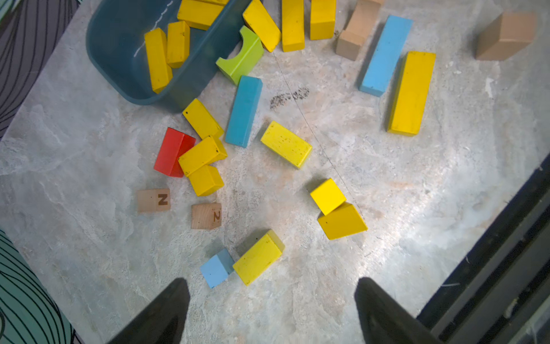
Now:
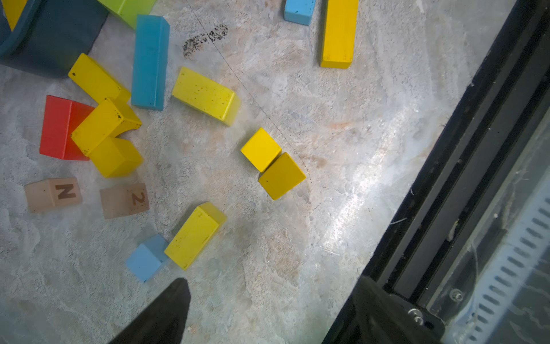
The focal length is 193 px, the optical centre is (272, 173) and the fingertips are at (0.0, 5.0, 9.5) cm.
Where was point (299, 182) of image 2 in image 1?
[360, 231]
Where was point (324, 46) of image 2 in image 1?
[393, 116]
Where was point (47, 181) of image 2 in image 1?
[154, 190]
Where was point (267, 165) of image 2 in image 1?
[331, 210]
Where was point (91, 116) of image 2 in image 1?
[196, 147]
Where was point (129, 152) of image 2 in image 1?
[217, 178]
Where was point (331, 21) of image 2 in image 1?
[403, 96]
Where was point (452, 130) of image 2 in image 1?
[516, 208]
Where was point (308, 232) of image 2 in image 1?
[357, 276]
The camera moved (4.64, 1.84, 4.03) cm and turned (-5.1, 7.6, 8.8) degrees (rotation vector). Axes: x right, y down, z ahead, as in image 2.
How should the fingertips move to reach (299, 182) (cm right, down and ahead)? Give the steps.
Same point in image 1: (360, 231)
Lens distortion: small
Corrected for the turn = (360, 231) rotated by (5.1, -7.6, -8.8) degrees = (335, 199)
Parallax in x = 335 - 299 = 36 px
Pixels from centre = 335 - 272 = 63 px
Depth = (focal length * move right - pixels from centre * move ahead) / parallax = (193 * 4.64 - 63 * 4.03) / 36 = (895.52 - 253.89) / 36 = 641.63 / 36 = 17.8 cm
Right of the camera = (x - centre x) * depth / focal length = (299 - 272) * 17.8 / 193 = 2.5 cm
Down from the camera = (y - centre y) * depth / focal length = (182 - 173) * 17.8 / 193 = 0.8 cm
From the fingertips = (right, down, depth) - fingertips = (2.5, 0.8, 17.8) - (0.0, 5.0, 9.5) = (2.5, -4.2, 8.3) cm
Between the fingers? no
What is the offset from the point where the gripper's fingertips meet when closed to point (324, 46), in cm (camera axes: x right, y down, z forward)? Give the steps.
Same point in image 1: (393, 116)
Lens distortion: small, but non-square pixels can throw off triangulation
Depth: about 19.3 cm
Right of the camera: about 5.2 cm
Down from the camera: about -12.0 cm
From the fingertips = (right, down, depth) - fingertips = (5.2, -12.0, 19.3) - (0.0, 5.0, 9.5) = (5.2, -17.0, 9.8) cm
Between the fingers? no
